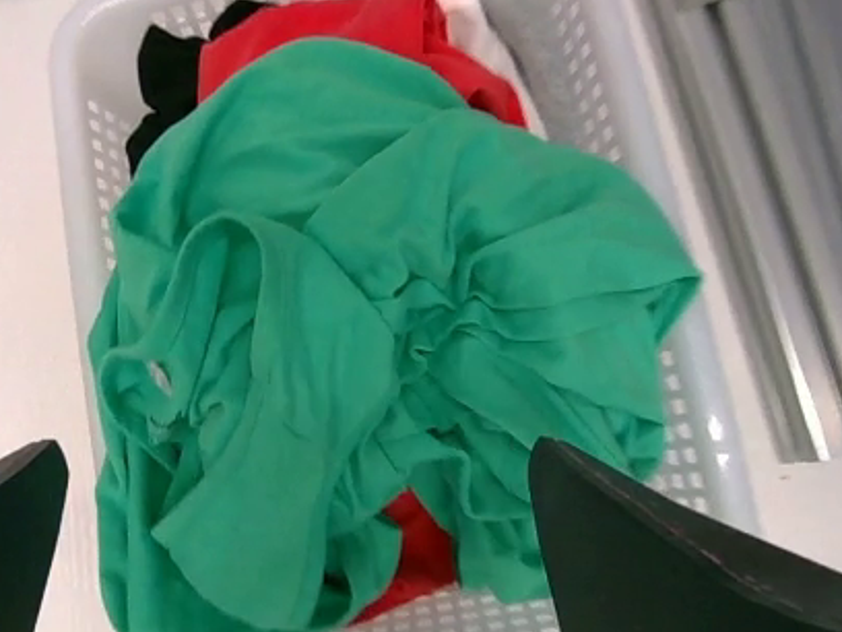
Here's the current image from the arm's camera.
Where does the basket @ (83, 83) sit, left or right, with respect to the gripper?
Left.
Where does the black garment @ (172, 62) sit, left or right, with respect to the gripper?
Left.
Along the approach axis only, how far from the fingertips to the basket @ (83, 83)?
About 27.0 cm.
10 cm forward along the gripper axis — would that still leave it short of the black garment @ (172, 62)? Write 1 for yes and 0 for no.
1
